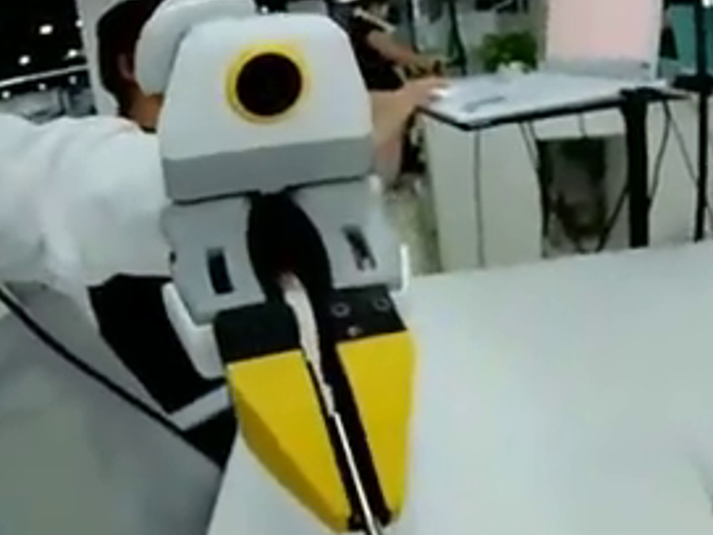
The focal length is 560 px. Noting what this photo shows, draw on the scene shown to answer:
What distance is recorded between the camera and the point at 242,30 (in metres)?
0.17

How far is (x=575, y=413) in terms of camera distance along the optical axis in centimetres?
33.4

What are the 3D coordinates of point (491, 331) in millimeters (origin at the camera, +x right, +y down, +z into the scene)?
(113, 53, 454)

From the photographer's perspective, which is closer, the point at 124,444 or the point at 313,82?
the point at 313,82

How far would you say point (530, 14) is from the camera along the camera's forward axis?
15.995 feet

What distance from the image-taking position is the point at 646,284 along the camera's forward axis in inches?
18.90

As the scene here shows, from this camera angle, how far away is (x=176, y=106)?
178mm

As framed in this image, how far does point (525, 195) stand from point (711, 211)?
31.26 inches

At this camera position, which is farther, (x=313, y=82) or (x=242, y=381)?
(x=313, y=82)

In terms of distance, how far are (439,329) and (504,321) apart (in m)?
0.06

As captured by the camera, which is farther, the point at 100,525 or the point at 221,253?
the point at 100,525

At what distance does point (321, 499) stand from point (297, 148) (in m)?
0.12

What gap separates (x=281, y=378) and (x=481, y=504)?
0.20m

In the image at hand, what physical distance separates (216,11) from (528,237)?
199.9 centimetres

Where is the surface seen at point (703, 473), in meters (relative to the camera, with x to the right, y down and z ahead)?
(0.198, 0.112, 0.256)

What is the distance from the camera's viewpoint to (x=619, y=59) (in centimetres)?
60.4

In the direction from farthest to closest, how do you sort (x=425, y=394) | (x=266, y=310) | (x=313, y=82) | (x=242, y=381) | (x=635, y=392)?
(x=425, y=394) → (x=635, y=392) → (x=313, y=82) → (x=266, y=310) → (x=242, y=381)

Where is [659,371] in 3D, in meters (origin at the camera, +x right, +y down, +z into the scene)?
(0.219, 0.070, 0.355)

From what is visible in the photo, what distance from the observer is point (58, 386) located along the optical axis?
0.28 m

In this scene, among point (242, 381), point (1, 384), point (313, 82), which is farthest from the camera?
point (1, 384)

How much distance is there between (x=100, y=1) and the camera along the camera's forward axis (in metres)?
4.14

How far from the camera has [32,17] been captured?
4.44m

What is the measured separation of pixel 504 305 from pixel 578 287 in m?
0.08
